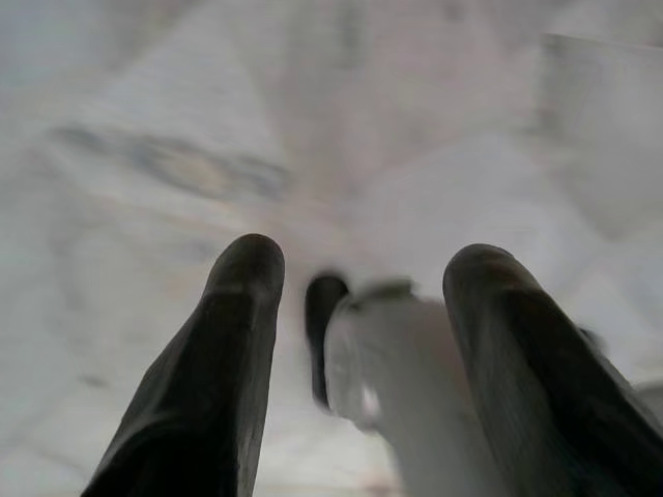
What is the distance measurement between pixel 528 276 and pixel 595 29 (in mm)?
894

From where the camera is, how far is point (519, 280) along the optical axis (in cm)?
8.2

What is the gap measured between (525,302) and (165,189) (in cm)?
64.2

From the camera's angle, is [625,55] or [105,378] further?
[625,55]

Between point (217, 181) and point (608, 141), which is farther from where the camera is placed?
point (608, 141)

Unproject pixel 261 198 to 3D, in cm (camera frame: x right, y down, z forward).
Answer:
(-10.8, -7.6, 62.8)

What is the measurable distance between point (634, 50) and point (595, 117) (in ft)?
0.497

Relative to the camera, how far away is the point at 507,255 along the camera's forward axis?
9.5cm

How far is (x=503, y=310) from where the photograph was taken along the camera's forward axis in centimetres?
7.4

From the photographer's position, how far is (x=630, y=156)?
755 millimetres

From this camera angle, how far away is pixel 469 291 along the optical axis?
3.49 inches

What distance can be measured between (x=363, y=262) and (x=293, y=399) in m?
0.225

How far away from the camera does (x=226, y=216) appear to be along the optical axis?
24.74 inches

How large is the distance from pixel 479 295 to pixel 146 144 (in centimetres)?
67.6

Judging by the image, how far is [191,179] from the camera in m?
0.634

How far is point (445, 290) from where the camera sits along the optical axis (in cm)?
10.5

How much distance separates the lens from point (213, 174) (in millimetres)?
632

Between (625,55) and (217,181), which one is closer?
(217,181)

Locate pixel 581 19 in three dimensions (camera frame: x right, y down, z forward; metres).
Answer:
(0.445, -0.415, 0.752)

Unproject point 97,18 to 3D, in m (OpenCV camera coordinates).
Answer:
(-0.422, -0.415, 0.751)

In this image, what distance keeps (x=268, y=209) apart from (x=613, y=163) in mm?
618
